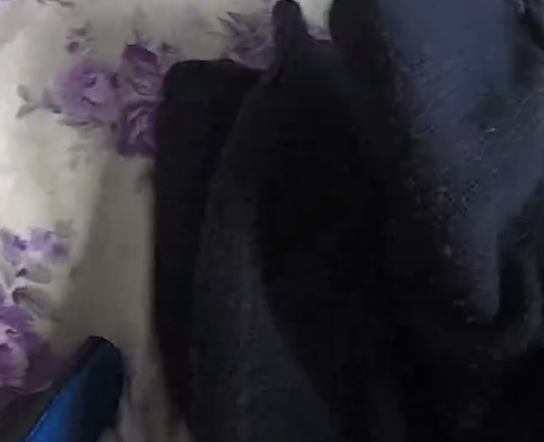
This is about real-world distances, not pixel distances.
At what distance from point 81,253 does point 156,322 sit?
0.02 m

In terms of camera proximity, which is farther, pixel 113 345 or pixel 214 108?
pixel 214 108

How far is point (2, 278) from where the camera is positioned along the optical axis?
97mm

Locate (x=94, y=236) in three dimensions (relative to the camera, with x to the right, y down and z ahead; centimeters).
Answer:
(-4.0, 0.4, 10.9)

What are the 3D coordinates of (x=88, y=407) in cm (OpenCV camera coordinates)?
(-3.5, 3.5, 8.7)

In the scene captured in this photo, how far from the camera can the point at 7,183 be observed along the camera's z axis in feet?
0.35

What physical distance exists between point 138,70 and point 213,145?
36 millimetres

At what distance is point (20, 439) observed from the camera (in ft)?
0.23

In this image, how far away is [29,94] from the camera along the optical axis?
0.12 m

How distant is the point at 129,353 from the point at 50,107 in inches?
2.59

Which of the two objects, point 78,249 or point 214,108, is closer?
point 78,249

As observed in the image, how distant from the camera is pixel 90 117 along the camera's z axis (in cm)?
12.3

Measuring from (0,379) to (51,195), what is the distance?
4.3 cm

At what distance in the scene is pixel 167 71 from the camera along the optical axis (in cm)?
14.3

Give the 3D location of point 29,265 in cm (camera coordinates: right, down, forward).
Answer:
(-5.3, 1.0, 10.0)

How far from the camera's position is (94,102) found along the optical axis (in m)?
0.13

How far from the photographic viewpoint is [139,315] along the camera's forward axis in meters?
0.10

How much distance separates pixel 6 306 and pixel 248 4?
0.14 metres

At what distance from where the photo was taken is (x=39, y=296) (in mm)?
98
